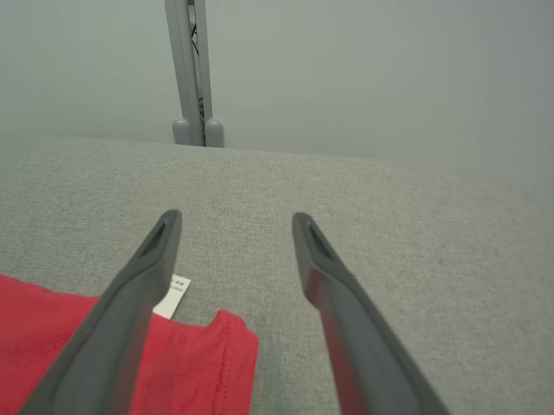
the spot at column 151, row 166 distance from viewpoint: 11 inches
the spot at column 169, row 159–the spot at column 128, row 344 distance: 10 inches
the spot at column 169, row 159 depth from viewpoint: 11 inches
